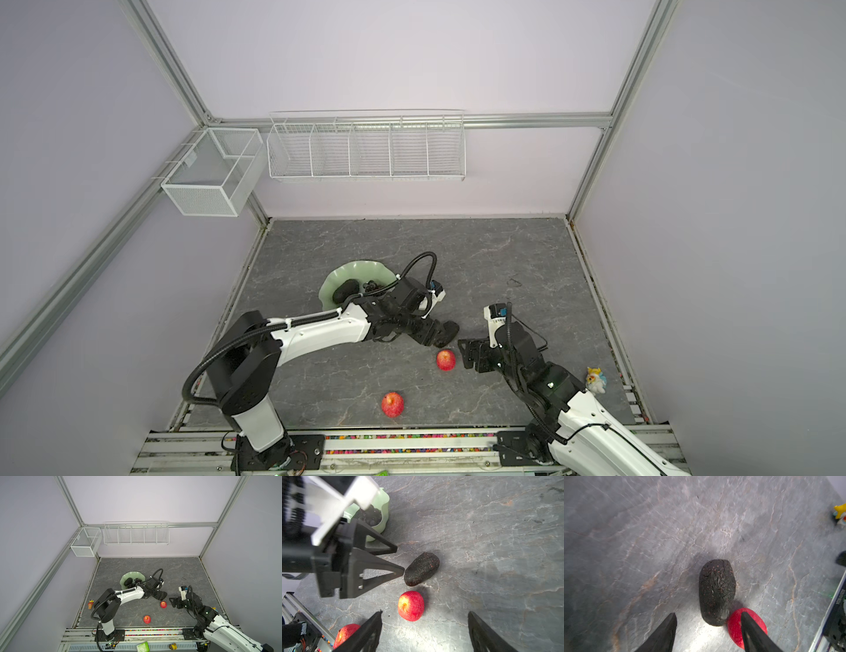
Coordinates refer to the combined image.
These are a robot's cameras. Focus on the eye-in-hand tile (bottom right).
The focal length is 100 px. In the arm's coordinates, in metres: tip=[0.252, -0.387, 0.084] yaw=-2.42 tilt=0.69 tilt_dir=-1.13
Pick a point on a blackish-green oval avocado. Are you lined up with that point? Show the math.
Blackish-green oval avocado: at (716, 592)
Spot straight below the gripper: (695, 605)
Offset right in the image ≈ 0.018 m
Offset up in the image ≈ 0.022 m
Image right, in the arm's axes = (cos(yaw), sin(yaw)) = (cos(-2.42), sin(-2.42)) = (-0.751, -0.661)
Image up, in the arm's axes = (-sin(yaw), cos(yaw)) = (0.661, -0.751)
Move = offset right · image right + offset up · image up = 0.018 · (-0.751, -0.661) + 0.022 · (0.661, -0.751) = (0.001, -0.028) m
New position = tip + move = (0.252, -0.387) + (0.001, -0.028) = (0.253, -0.415) m
Distance to move = √(0.001² + (-0.028)²) = 0.028 m
Lined up (within 0.02 m)? 0.028 ≥ 0.02, so no
